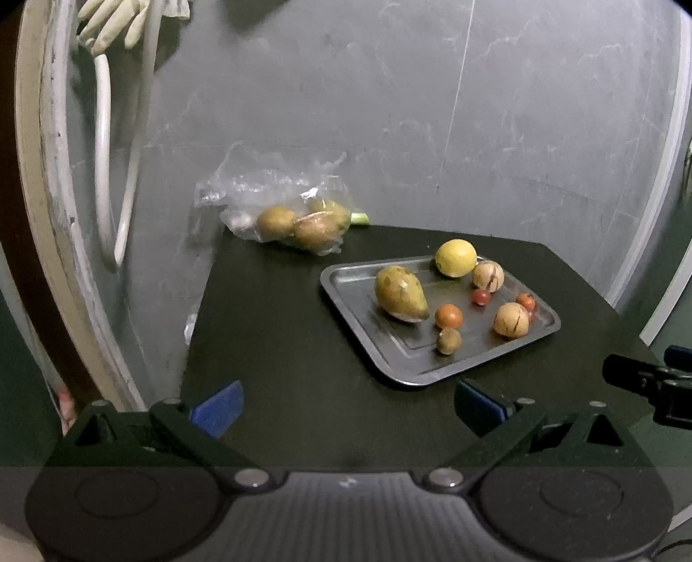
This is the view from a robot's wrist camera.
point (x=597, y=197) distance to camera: 636mm
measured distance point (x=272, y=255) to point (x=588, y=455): 450mm
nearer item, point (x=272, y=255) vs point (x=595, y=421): point (x=595, y=421)
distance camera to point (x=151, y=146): 445mm
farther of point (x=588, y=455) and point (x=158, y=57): point (x=158, y=57)
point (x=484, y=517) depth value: 42mm
